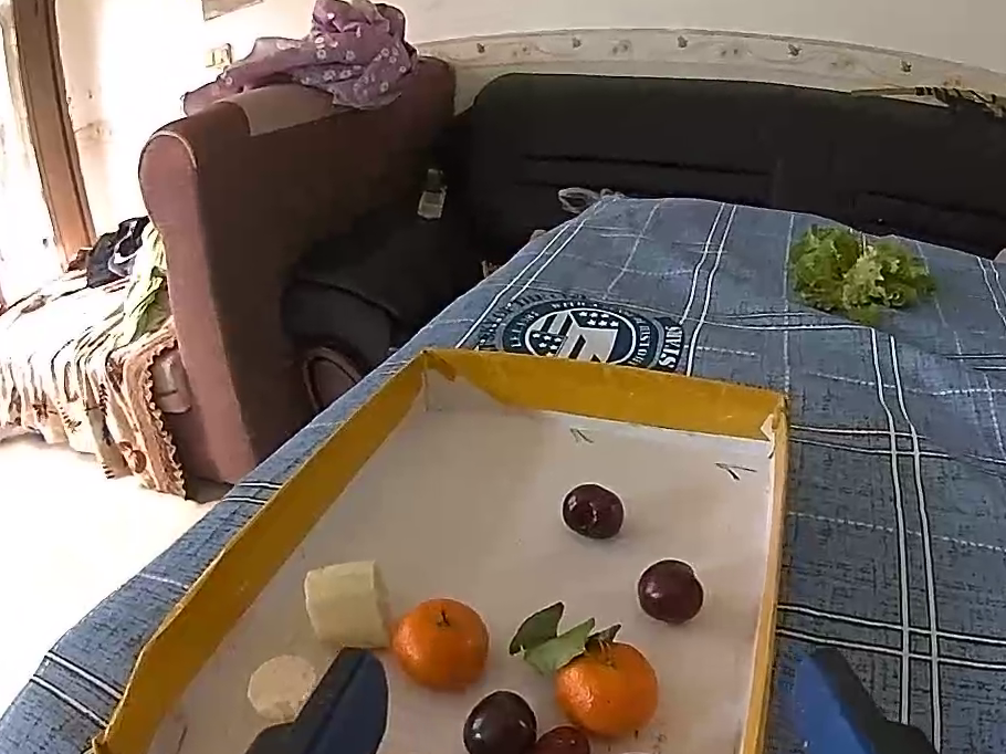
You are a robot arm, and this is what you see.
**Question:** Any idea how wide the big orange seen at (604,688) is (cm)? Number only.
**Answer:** 3.5

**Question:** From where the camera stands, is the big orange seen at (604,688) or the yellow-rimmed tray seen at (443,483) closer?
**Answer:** big orange

